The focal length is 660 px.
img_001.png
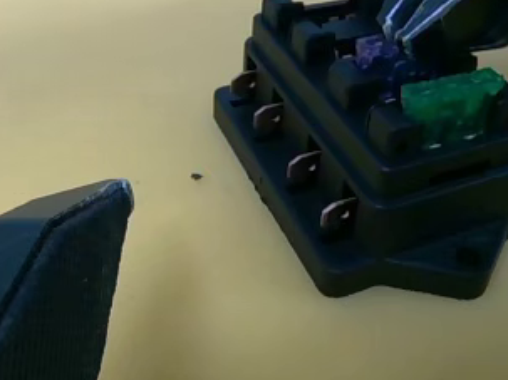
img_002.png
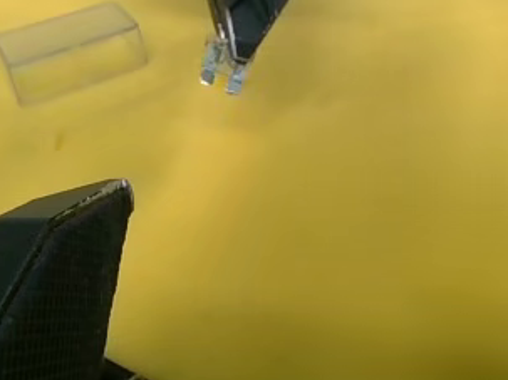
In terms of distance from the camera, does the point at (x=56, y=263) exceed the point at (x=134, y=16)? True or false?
false
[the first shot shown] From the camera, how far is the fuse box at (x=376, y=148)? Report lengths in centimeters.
12.1 cm
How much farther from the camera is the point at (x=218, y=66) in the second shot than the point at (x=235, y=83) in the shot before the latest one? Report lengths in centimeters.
9.0 cm
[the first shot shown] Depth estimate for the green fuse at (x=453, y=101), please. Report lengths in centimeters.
11.5 cm
